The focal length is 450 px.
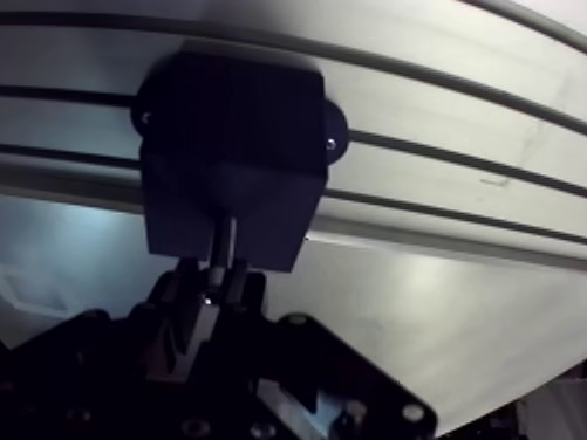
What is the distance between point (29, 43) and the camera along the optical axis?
0.639ft

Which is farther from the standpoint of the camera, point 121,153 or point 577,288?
point 577,288

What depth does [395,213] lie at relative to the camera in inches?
11.86

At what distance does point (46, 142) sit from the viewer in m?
0.250

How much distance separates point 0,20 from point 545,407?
9.763 feet

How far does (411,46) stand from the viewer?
20.0 centimetres

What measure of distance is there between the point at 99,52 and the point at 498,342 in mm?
462

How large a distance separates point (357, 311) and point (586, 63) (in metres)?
0.275

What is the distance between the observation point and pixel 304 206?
18.6 cm

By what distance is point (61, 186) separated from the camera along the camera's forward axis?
27.6 centimetres

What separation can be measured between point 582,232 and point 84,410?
362 millimetres

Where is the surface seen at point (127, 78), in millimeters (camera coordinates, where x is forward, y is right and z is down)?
(217, -87, -75)

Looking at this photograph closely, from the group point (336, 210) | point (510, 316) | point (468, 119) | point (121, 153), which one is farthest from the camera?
point (510, 316)

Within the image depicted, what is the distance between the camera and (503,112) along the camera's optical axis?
8.95 inches

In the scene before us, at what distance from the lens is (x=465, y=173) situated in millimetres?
267

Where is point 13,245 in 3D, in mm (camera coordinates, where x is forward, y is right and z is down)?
(319, -232, 19)

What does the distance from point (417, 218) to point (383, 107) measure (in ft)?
0.333

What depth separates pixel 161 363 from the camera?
0.394ft

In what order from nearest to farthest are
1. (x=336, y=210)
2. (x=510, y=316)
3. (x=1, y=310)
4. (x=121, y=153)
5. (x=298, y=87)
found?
1. (x=298, y=87)
2. (x=121, y=153)
3. (x=336, y=210)
4. (x=510, y=316)
5. (x=1, y=310)

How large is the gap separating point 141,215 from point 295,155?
0.512 feet

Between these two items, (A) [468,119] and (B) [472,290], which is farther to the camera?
(B) [472,290]

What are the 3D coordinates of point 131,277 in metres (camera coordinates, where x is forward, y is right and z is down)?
(0.353, -0.133, 0.047)

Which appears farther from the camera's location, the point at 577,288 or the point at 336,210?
the point at 577,288
